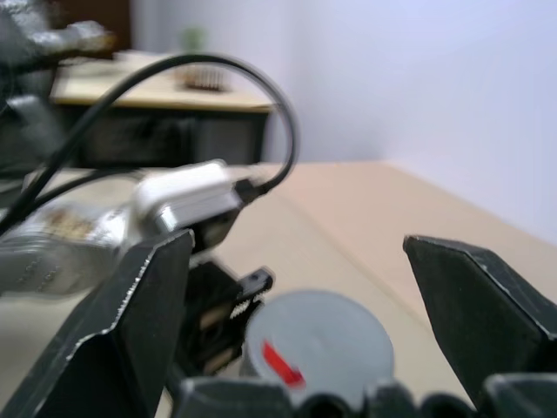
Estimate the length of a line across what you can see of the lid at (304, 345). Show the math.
Physical size: about 5.6 cm
Opposite edges: (245, 341), (393, 353)
Apparent size = sqrt((393 - 245)^2 + (353 - 341)^2) = 148 px
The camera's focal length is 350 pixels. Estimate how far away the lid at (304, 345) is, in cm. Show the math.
Distance = focal length * physical size / apparent size = 350 * 5.6 / 148 = 13.2 cm
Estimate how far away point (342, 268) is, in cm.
43.6
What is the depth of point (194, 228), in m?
0.160
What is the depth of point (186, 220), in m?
0.153
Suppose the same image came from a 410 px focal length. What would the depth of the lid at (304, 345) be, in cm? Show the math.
Distance = focal length * physical size / apparent size = 410 * 5.6 / 148 = 15.5 cm
